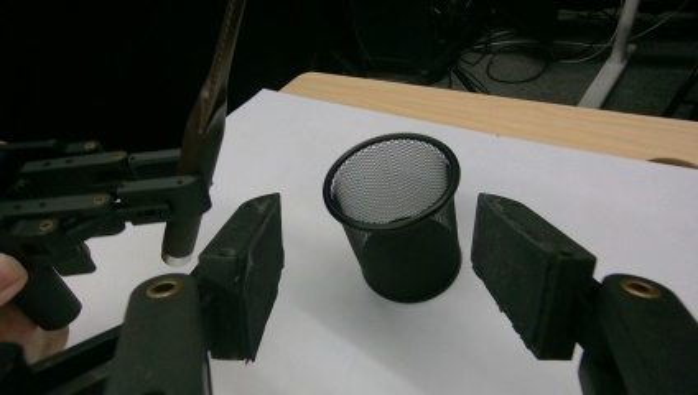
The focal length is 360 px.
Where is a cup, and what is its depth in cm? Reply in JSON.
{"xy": [390, 180], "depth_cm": 28.6}
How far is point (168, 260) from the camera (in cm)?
21.7
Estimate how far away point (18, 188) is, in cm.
17.8
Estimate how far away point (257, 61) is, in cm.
147.2
